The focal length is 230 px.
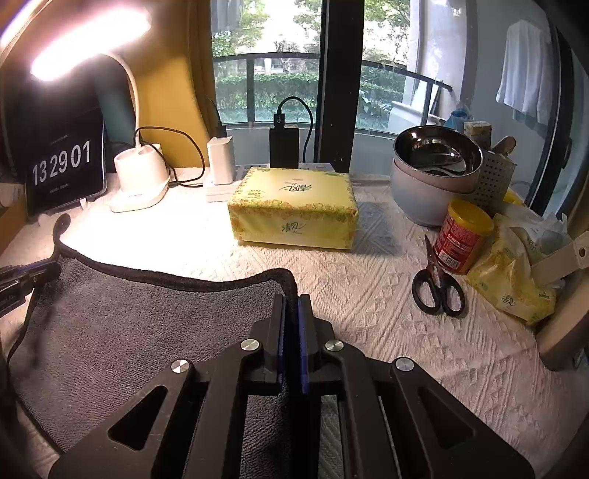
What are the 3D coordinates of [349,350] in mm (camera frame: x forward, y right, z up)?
(76, 22, -41)

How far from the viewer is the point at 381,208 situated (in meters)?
0.292

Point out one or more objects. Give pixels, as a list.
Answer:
- yellow packet (512, 280)

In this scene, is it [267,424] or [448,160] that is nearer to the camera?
[267,424]

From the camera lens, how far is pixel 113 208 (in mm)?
274

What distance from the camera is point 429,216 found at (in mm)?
236

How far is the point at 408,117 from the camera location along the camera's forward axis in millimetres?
1780

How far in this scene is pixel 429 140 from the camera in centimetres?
24.1

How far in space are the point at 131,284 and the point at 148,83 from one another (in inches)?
11.14

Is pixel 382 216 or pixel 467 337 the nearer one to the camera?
pixel 467 337

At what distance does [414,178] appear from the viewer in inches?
8.55

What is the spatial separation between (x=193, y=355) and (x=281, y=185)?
17.3 cm

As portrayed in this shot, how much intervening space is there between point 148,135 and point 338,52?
0.363 m

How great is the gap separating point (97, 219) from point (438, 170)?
486mm

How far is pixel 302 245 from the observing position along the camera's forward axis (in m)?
0.230

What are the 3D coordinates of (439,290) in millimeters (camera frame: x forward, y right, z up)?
(178, 140, -47)

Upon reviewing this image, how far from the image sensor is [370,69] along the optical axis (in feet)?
5.001

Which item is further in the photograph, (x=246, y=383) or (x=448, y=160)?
(x=448, y=160)
